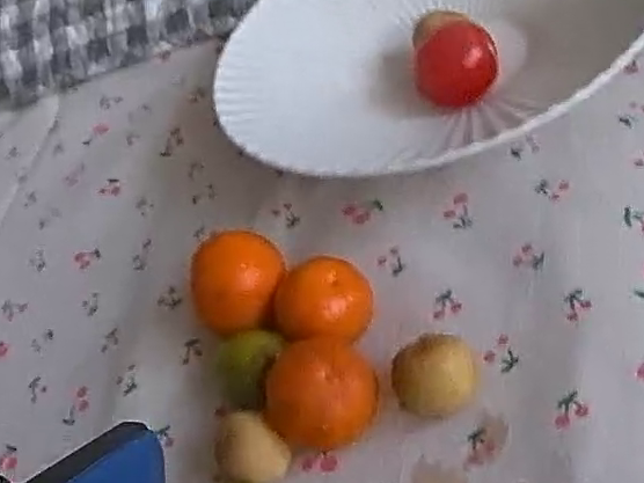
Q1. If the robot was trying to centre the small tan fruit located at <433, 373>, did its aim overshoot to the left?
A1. yes

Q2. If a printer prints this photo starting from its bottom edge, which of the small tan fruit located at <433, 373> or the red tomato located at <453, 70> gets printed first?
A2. the small tan fruit

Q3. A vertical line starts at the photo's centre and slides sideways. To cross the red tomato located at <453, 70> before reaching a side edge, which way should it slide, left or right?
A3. right

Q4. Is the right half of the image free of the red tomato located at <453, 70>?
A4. no

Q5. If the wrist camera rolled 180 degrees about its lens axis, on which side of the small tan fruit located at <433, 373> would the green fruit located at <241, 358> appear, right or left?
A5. right

